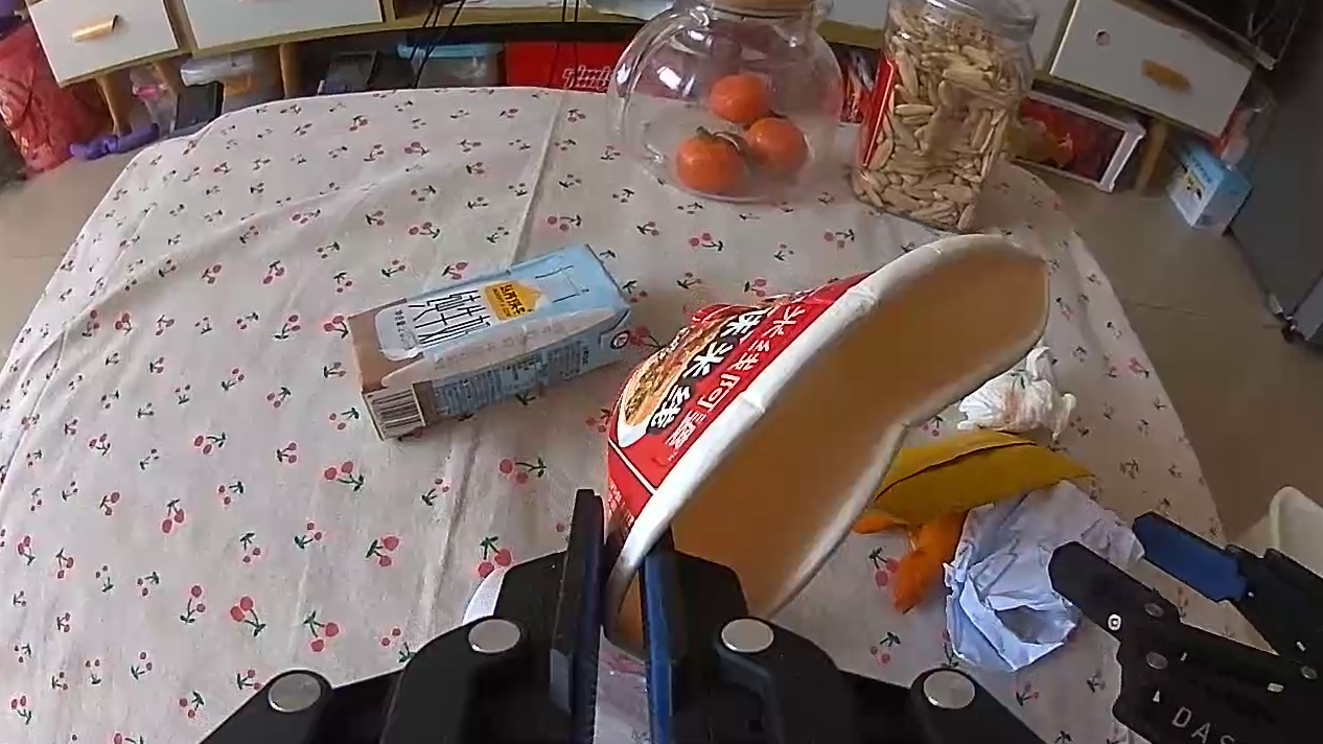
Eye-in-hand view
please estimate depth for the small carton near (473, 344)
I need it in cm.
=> ~25.7 centimetres.
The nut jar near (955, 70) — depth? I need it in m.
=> ~0.291 metres.
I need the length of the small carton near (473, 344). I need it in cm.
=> ~11.6 centimetres.
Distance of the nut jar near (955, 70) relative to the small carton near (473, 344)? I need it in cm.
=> ~28.5 centimetres.
